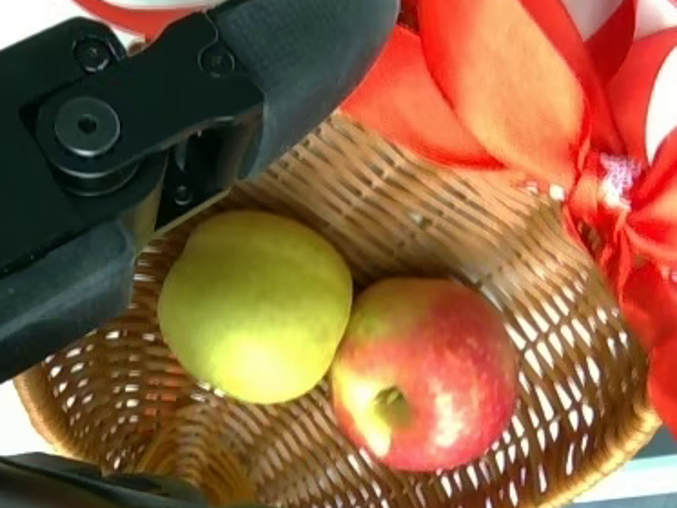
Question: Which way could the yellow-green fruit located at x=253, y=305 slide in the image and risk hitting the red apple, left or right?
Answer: Right

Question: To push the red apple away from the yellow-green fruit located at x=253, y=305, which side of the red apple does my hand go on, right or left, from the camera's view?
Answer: Left

